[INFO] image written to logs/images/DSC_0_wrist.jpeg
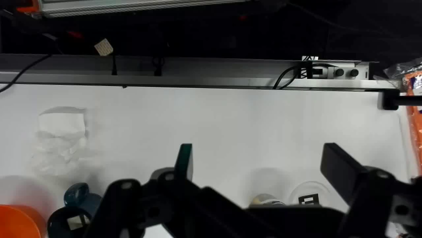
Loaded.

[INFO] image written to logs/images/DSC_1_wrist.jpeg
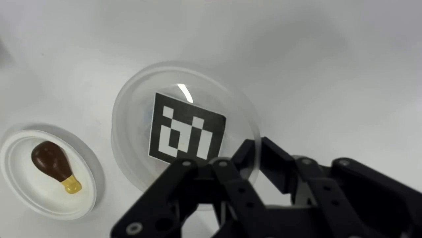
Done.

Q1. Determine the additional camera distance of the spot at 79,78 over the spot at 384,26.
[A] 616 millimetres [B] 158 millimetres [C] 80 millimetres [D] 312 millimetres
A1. C

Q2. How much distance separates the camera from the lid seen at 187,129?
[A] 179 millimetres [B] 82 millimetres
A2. A

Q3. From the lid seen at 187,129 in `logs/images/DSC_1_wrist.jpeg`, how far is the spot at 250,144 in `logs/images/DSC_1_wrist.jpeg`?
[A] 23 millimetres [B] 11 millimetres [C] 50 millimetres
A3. C

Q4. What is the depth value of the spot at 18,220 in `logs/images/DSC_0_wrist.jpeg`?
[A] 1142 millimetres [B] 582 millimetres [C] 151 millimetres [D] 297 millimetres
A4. B

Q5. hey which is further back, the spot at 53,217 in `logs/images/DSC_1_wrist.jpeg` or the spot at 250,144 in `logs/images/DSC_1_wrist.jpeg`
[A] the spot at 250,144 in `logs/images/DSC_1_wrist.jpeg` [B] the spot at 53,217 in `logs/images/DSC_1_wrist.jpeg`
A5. B

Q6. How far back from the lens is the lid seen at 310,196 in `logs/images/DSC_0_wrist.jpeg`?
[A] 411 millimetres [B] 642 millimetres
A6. B

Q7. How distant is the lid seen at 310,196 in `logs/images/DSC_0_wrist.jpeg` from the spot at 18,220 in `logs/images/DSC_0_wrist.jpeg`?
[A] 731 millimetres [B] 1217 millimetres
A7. A

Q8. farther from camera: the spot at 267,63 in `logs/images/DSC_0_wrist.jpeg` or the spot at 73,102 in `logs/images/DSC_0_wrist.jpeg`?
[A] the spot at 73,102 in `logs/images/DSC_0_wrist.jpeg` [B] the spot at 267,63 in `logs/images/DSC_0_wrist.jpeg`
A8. B

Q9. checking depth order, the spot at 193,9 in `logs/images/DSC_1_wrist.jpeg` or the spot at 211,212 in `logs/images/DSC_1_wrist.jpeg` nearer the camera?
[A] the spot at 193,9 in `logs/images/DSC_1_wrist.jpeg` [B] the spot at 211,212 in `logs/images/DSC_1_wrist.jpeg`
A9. B

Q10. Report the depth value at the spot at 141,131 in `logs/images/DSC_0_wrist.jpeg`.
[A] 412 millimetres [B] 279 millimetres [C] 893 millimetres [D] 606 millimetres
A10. D

